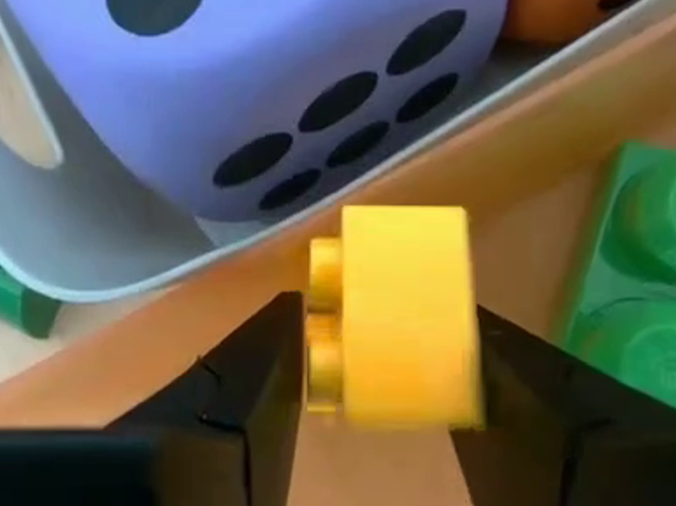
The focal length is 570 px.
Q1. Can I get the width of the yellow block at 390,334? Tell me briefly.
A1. 2.5cm wide.

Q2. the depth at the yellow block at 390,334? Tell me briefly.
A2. About 7.7cm from the camera.

